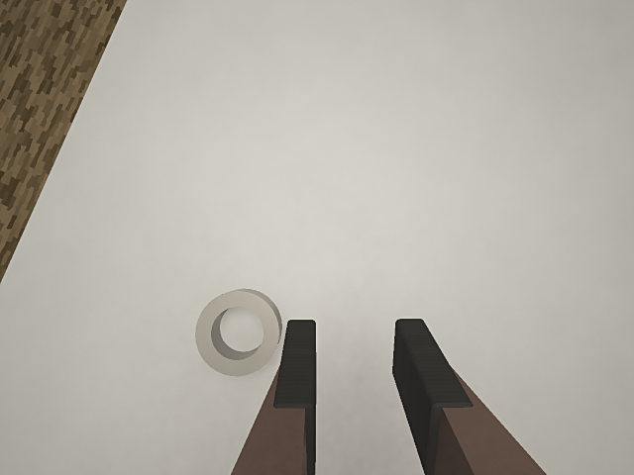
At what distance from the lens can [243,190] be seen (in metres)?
0.224

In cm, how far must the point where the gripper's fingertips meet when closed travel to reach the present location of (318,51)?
21.6

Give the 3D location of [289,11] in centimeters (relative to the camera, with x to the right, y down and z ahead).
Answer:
(-2.0, -16.4, 23.5)

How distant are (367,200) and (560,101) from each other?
0.157 meters

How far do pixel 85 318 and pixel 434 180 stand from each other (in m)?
0.254

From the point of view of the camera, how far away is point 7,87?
2.853 feet

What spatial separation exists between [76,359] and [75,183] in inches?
4.66

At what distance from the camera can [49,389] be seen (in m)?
0.213

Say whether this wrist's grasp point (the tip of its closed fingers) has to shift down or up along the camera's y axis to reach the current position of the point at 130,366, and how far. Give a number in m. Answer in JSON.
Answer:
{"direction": "down", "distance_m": 0.053}

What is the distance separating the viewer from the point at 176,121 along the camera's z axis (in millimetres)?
228

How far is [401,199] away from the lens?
8.87 inches

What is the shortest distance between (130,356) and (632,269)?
1.131 ft

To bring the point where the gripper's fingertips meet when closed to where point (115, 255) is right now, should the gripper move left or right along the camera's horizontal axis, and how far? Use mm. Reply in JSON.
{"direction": "left", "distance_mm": 147}

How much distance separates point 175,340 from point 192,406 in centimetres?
4.4

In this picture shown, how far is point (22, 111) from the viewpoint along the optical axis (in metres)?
0.865

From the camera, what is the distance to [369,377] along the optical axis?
215 mm

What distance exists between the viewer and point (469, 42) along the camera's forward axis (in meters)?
0.235

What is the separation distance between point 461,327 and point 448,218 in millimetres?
74

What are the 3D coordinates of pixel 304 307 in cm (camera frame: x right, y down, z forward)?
(-0.8, 4.7, 21.9)

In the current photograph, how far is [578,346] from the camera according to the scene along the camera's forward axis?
21.8cm

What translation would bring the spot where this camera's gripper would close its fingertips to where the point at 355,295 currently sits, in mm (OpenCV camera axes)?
(15, 7, 125)

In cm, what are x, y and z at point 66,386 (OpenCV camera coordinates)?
(-16.4, 9.8, 21.3)
